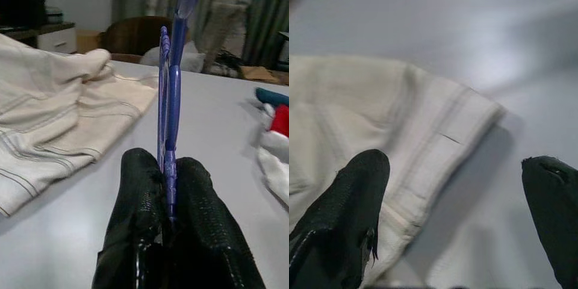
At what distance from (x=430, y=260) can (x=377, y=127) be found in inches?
4.41

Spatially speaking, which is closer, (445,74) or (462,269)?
(462,269)

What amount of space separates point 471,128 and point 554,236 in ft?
0.326

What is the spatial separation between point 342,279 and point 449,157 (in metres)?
0.106

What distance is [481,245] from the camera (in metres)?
0.144

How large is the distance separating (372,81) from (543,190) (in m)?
0.211

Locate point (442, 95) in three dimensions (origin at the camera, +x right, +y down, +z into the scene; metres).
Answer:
(0.007, -0.038, 0.191)

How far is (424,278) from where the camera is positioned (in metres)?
0.146

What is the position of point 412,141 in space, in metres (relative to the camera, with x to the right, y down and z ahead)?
(-0.016, -0.002, 0.186)

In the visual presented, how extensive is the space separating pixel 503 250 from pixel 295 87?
29.5 centimetres

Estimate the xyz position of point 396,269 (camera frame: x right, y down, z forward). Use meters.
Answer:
(-0.023, 0.077, 0.150)

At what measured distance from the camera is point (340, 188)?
6.9 centimetres

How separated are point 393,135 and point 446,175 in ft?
0.201

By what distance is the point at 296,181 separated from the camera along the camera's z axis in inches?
7.10

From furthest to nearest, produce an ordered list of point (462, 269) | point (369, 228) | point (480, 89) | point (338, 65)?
point (338, 65) > point (480, 89) > point (462, 269) > point (369, 228)

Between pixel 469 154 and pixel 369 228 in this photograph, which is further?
pixel 469 154

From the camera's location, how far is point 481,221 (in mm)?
150

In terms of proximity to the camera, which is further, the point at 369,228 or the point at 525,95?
the point at 525,95

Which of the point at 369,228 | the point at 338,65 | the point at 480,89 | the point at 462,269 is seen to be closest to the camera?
the point at 369,228

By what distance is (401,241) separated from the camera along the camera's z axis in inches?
6.13

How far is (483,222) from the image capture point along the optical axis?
15.0cm

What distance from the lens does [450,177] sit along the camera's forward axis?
17.2 centimetres

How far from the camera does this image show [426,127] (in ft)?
0.608
